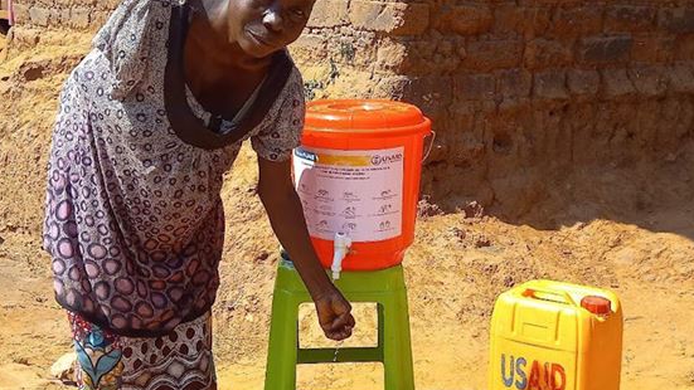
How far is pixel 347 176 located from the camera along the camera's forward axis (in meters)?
3.07

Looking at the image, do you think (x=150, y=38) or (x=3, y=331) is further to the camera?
(x=3, y=331)

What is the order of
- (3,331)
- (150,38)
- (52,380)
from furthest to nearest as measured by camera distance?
(3,331), (52,380), (150,38)

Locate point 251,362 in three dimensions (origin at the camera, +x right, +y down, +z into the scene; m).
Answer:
(-0.40, 0.71, 4.27)

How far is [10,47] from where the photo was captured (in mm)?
8055

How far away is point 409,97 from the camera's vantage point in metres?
4.76

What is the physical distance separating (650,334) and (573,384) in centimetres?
165

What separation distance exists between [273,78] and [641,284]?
112 inches

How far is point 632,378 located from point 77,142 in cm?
243

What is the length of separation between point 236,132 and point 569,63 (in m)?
3.08

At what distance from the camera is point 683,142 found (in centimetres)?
600

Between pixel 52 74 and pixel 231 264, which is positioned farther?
pixel 52 74

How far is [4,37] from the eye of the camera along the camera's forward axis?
897cm

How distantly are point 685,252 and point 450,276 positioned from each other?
4.38ft

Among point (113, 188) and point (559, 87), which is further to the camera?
point (559, 87)

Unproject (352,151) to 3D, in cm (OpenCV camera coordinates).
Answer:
(2, -13, 306)

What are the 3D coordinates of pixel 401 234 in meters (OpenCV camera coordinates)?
(0.17, 0.13, 3.20)

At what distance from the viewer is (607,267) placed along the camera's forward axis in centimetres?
506

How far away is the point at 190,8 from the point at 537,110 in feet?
9.70

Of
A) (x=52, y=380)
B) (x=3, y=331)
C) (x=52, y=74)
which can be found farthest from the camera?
(x=52, y=74)

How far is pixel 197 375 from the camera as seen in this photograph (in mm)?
3139

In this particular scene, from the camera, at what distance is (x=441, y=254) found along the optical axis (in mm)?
4757

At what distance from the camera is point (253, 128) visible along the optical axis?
2793 millimetres
